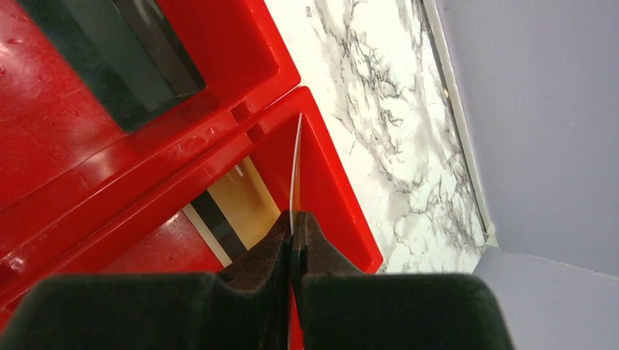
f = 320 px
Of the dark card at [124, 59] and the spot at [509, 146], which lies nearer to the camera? the dark card at [124, 59]
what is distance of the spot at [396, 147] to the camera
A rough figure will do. 0.32 meters
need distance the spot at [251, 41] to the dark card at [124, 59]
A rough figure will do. 0.07 meters
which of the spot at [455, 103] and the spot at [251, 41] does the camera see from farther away the spot at [455, 103]
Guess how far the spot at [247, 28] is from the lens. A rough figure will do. 0.14 meters
